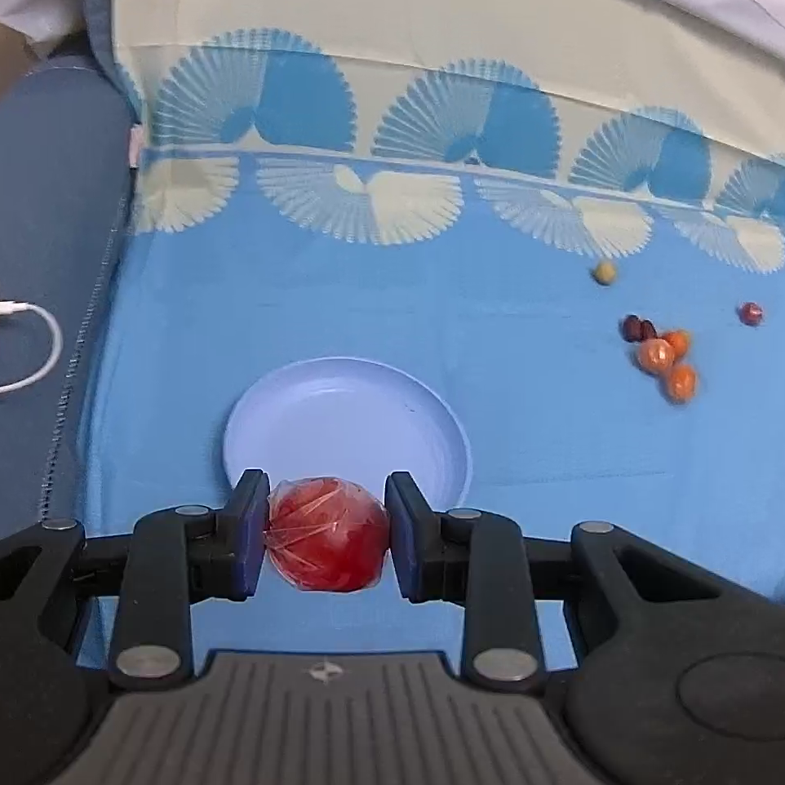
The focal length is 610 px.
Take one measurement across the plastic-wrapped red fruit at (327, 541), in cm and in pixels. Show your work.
Actual size ~ 2.7 cm
Edges: (327, 477), (327, 592)
Size in the image = 592 - 477 = 115 px
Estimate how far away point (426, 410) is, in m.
0.542
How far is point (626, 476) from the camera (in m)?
0.519
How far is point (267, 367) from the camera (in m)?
0.585
